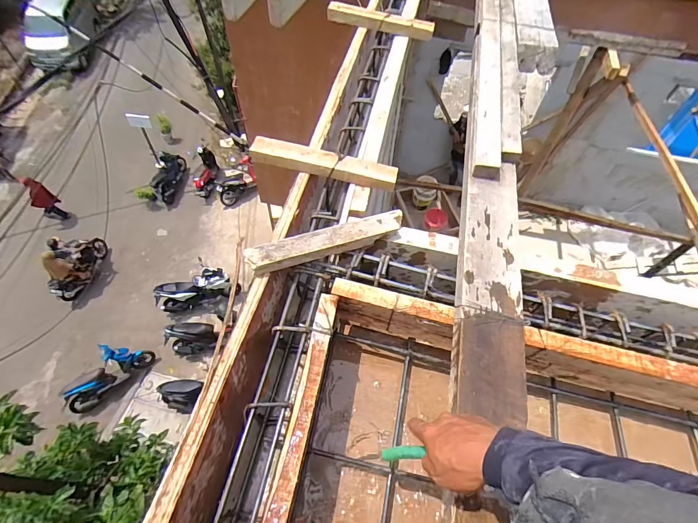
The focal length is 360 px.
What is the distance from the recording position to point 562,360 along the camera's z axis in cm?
70.7

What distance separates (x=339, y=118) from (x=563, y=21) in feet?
4.82

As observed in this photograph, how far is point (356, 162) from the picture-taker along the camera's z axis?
2.841ft

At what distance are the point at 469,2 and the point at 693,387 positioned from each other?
1.87 meters

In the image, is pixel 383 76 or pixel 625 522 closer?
pixel 625 522

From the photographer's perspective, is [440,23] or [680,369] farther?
[440,23]

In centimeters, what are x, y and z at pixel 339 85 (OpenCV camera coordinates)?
(-2.8, -51.0, 105.5)

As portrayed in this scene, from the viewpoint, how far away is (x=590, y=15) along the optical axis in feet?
5.64

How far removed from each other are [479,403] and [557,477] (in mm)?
422

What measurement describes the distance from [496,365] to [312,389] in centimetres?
30.9

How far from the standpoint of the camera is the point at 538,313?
31.96 inches

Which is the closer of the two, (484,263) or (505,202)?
(484,263)

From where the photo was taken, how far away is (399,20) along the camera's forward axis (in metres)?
1.28

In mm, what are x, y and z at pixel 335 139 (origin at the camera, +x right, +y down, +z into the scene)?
(-39, -351, 1045)

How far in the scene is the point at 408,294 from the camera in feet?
2.42

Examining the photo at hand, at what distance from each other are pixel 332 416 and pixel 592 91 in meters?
2.26

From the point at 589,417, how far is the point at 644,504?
80.8cm

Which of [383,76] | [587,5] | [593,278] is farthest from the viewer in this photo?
[587,5]

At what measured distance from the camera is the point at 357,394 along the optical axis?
803 millimetres

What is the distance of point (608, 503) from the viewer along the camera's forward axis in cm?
15.1

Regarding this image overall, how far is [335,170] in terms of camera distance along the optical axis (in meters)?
0.86

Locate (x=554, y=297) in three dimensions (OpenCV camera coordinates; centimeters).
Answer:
(45.1, 7.9, 79.8)

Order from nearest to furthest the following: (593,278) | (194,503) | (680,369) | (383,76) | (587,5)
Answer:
(194,503), (680,369), (593,278), (383,76), (587,5)
